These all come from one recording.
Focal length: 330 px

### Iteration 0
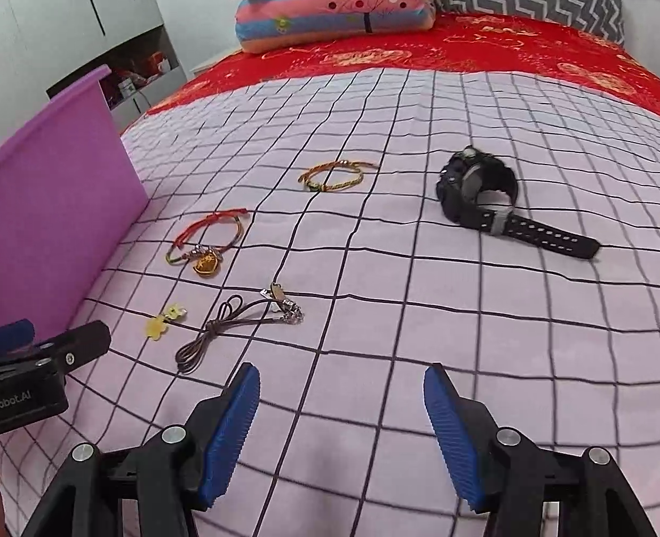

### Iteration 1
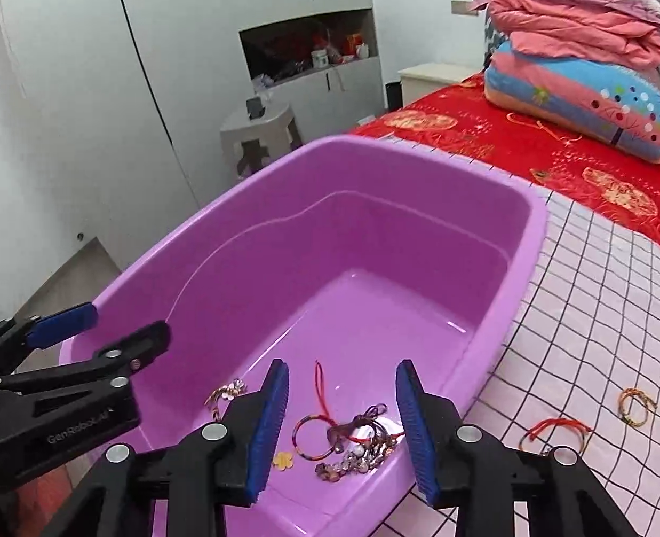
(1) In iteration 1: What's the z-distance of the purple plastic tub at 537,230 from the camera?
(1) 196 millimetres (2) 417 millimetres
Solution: (1) 196 millimetres
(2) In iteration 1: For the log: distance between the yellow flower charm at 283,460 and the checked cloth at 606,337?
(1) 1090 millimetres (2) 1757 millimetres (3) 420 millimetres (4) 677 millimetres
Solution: (3) 420 millimetres
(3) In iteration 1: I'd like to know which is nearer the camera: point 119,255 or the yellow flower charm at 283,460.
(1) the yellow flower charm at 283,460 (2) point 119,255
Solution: (1) the yellow flower charm at 283,460
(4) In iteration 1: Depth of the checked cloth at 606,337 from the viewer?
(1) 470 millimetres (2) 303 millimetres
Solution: (2) 303 millimetres
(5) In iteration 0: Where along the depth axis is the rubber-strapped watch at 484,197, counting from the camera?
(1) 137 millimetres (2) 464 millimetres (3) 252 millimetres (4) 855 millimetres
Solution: (3) 252 millimetres
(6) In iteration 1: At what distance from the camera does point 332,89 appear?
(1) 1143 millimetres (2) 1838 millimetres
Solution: (2) 1838 millimetres
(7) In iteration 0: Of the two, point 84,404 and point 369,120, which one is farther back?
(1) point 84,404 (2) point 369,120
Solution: (2) point 369,120
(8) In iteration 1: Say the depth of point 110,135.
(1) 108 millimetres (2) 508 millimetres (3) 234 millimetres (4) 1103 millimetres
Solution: (4) 1103 millimetres
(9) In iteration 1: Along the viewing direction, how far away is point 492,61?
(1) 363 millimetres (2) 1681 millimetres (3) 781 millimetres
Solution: (3) 781 millimetres
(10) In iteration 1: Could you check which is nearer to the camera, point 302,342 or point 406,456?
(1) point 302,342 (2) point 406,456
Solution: (2) point 406,456
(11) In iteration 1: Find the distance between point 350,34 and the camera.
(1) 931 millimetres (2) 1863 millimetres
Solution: (2) 1863 millimetres
